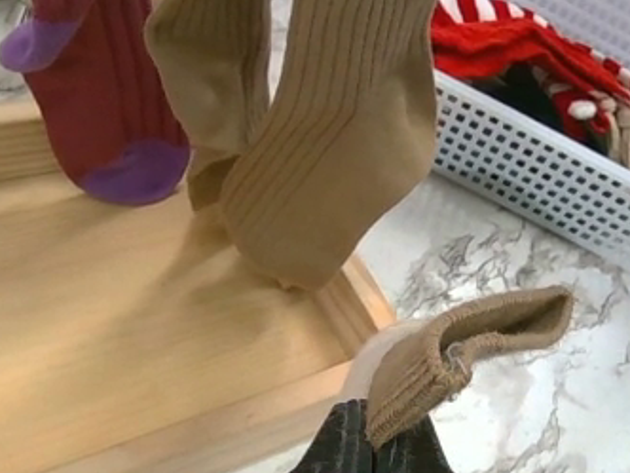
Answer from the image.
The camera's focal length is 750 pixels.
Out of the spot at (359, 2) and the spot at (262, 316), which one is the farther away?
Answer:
spot at (262, 316)
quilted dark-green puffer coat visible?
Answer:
No
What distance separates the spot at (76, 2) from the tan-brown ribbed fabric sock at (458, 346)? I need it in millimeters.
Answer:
262
